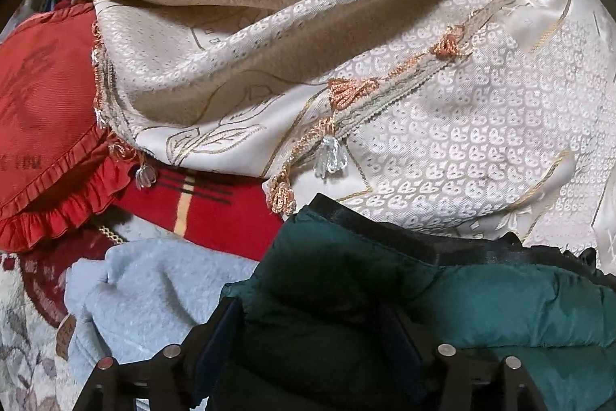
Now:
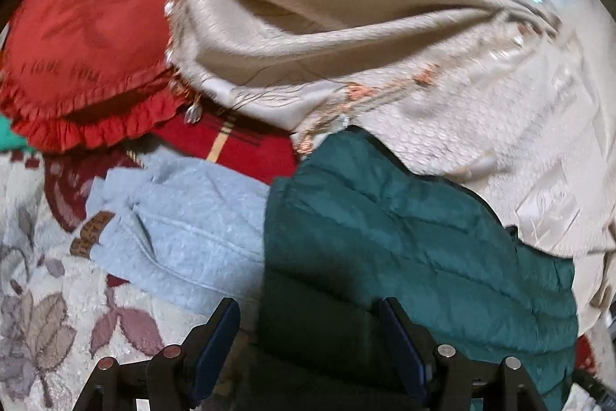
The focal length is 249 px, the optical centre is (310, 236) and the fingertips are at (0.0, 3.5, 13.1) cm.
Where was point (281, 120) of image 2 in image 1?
[242, 165]
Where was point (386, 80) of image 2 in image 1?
[391, 63]
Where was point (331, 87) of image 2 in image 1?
[305, 96]
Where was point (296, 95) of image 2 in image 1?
[254, 123]
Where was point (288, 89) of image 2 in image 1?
[246, 115]
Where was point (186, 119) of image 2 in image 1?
[139, 184]
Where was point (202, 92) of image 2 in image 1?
[141, 150]
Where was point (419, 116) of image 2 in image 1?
[453, 110]
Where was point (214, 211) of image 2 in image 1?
[158, 332]
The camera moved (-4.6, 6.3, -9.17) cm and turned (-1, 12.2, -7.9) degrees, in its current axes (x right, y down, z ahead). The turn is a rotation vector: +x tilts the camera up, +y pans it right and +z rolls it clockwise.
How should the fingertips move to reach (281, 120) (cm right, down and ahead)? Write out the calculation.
Match in image 1: (242, 165)
Lens distortion: small
With the camera's turn undone = (242, 165) rotated by (1, -12.2, 7.9) degrees = (192, 141)
Disparity in x = 192 - 281 = -89 px
Pixels from centre = 192 - 310 = -118 px
Depth = (focal length · move right - pixels from centre · move ahead) / disparity = (249 · (-4.6) - (-118) · (-9.17)) / (-89) = (-1145.4 - 1082.06) / (-89) = -2227.46 / (-89) = 25.0 cm
Right of the camera ≈ -3.2 cm
Down from the camera ≈ -12.6 cm
From the fingertips = (right, down, depth) - fingertips = (-3.2, -12.6, 25.0) - (0.0, 3.5, 13.1) = (-3.2, -16.1, 11.9) cm
Is that point where the fingertips would close? no
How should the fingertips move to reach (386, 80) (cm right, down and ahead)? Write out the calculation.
Match in image 1: (391, 63)
Lens distortion: noticeable, but triangulation still works here
With the camera's turn undone = (391, 63) rotated by (1, -12.2, 7.9) degrees = (358, 75)
Disparity in x = 358 - 386 = -28 px
Pixels from centre = 358 - 310 = 48 px
Depth = (focal length · move right - pixels from centre · move ahead) / disparity = (249 · (-4.6) - 48 · (-9.17)) / (-28) = (-1145.4 - (-440.16)) / (-28) = -705.24 / (-28) = 25.2 cm
Right of the camera ≈ 9.4 cm
Down from the camera ≈ -19.1 cm
From the fingertips = (right, down, depth) - fingertips = (9.4, -19.1, 25.2) - (0.0, 3.5, 13.1) = (9.4, -22.6, 12.1) cm
Is that point where the fingertips would close? no
